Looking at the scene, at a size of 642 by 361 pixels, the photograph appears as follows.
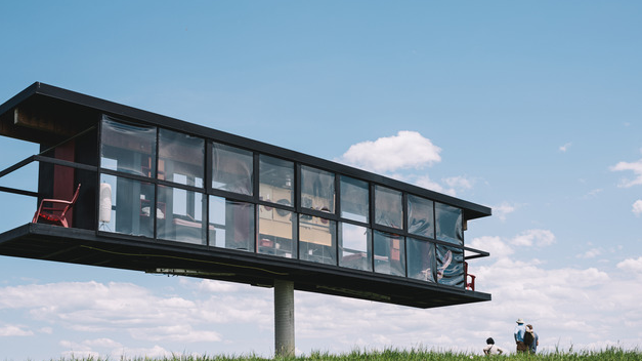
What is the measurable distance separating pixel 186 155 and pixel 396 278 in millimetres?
7098

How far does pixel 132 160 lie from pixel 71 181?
195 cm

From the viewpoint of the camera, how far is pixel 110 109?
14.9 meters

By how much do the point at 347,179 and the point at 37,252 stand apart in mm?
8002

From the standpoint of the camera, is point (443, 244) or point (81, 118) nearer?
point (81, 118)

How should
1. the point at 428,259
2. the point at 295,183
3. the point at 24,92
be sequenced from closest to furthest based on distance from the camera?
the point at 24,92 < the point at 295,183 < the point at 428,259

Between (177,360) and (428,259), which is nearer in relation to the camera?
(177,360)

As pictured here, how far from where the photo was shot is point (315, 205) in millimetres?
18119

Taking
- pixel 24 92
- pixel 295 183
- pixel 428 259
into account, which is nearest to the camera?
pixel 24 92

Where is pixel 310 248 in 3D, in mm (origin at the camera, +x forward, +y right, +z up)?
(17825, -256, -1706)

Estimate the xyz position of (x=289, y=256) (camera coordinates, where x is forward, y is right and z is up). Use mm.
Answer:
(17216, -767, -1846)

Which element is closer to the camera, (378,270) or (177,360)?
(177,360)

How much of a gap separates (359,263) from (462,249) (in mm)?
4839

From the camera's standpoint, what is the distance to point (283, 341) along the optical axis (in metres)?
19.1

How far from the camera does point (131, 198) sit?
1496 centimetres

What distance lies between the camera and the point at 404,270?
2007 cm

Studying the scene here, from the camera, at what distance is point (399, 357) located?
605 inches

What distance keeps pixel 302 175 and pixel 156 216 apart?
4.33 meters

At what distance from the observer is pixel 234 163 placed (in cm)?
1680

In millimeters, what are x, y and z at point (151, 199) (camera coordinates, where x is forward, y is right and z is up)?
(15179, -3615, -405)

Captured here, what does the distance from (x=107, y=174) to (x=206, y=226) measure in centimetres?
246

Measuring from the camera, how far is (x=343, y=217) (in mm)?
18752

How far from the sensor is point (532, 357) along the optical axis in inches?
592
